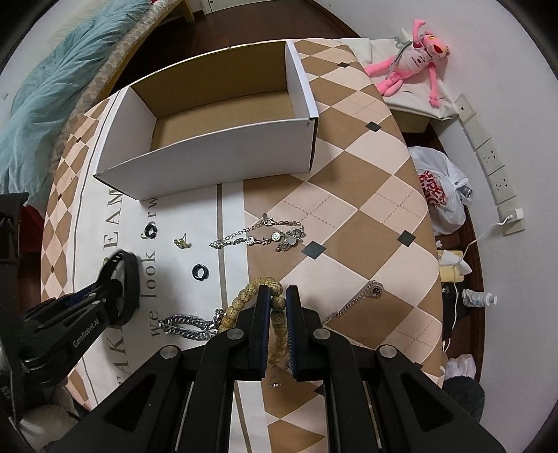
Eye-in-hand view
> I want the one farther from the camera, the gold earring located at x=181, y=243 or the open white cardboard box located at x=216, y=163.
My answer is the gold earring.
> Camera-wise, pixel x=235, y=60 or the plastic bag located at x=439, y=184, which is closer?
It's pixel x=235, y=60.
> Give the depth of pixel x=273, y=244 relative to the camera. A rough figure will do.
I'd estimate 175 millimeters.
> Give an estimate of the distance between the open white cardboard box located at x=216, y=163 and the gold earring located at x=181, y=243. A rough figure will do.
Roughly 78 millimeters in a straight line.
